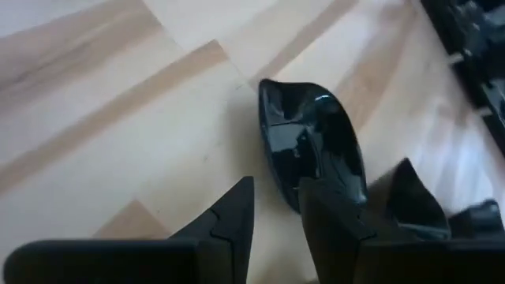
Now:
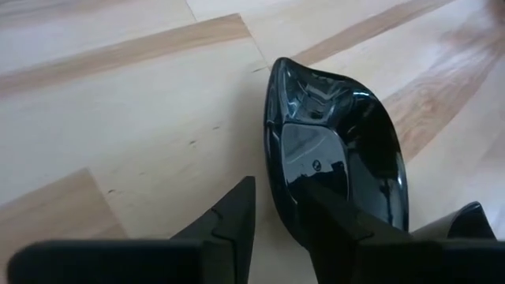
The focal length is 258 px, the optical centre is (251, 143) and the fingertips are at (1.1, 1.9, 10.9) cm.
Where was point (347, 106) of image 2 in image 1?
[313, 106]
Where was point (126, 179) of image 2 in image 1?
[166, 199]
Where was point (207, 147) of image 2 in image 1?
[217, 159]
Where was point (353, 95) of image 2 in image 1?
[317, 98]
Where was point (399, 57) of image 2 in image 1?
[339, 49]
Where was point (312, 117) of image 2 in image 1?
[289, 118]
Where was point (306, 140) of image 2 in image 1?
[287, 136]
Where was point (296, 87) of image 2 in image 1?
[275, 99]
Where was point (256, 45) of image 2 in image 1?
[234, 64]
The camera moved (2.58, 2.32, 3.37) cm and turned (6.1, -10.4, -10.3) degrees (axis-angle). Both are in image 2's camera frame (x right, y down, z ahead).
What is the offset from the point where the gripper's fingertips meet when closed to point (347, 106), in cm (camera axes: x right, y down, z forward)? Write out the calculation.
Same point in image 1: (313, 106)
Lens distortion: small
Corrected for the turn = (313, 106) rotated by (-6.1, 10.4, 10.3) degrees = (368, 149)
Parallax in y = 149 - 106 = 43 px
Pixels from centre = 149 - 143 = 6 px
Depth = (focal length × move down - pixels from centre × move ahead) / parallax = (258 × 2.32 - 6 × 3.37) / 43 = (598.56 - 20.22) / 43 = 578.34 / 43 = 13.4 cm
Right of the camera = (x - centre x) × depth / focal length = (347 - 251) × 13.4 / 258 = 5.0 cm
Down from the camera = (y - centre y) × depth / focal length = (106 - 143) × 13.4 / 258 = -1.9 cm
Offset = (right, down, depth) - fingertips = (5.0, -1.9, 13.4) - (1.1, 1.9, 10.9) = (3.9, -3.8, 2.5) cm
Between the fingers? no
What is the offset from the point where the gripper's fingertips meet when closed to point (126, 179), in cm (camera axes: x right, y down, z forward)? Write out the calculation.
Same point in image 1: (166, 199)
Lens distortion: small
Corrected for the turn = (166, 199) rotated by (-6.1, 10.4, 10.3) degrees = (203, 213)
Parallax in x = 203 - 126 = 77 px
Pixels from centre = 203 - 251 = -48 px
Depth = (focal length × move right - pixels from centre × move ahead) / parallax = (258 × 2.58 - (-48) × 3.37) / 77 = (665.64 - (-161.76)) / 77 = 827.4 / 77 = 10.7 cm
Right of the camera = (x - centre x) × depth / focal length = (126 - 251) × 10.7 / 258 = -5.2 cm
Down from the camera = (y - centre y) × depth / focal length = (179 - 143) × 10.7 / 258 = 1.5 cm
Offset = (right, down, depth) - fingertips = (-5.2, 1.5, 10.7) - (1.1, 1.9, 10.9) = (-6.3, -0.4, -0.2) cm
Between the fingers? no
